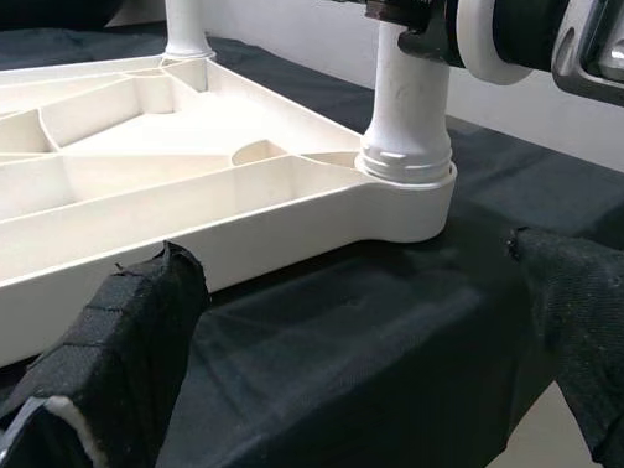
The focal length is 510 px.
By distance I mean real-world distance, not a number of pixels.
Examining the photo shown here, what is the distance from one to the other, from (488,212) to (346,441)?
7.61 inches

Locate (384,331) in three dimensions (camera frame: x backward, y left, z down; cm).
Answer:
(-23.0, -3.3, 4.5)

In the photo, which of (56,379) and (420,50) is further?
(420,50)

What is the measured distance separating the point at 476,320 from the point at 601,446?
0.18m

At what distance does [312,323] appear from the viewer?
0.23 metres

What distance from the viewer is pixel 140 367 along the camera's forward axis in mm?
74

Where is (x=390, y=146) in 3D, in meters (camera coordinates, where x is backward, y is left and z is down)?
(-0.275, -0.044, -0.049)

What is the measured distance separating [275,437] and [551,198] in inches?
10.92

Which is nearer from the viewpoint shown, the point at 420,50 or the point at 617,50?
the point at 617,50

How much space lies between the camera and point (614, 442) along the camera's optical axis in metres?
0.07

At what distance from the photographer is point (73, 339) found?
0.229 feet

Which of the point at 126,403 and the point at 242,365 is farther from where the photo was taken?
the point at 242,365

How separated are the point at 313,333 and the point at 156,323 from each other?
0.15 metres

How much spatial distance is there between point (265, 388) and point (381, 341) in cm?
5.7

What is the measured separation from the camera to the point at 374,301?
0.25 m

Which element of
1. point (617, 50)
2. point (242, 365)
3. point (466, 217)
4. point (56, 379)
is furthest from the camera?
point (466, 217)

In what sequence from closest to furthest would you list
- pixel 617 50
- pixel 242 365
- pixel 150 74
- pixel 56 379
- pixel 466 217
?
pixel 56 379, pixel 617 50, pixel 242 365, pixel 466 217, pixel 150 74

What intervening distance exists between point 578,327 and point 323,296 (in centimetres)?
17.1

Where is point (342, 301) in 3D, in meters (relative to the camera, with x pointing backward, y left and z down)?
(-0.245, -0.015, 0.033)

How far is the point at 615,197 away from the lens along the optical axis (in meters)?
0.37

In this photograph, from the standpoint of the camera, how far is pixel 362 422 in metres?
0.21

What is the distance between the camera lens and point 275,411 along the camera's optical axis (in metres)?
0.19

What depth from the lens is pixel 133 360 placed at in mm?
72
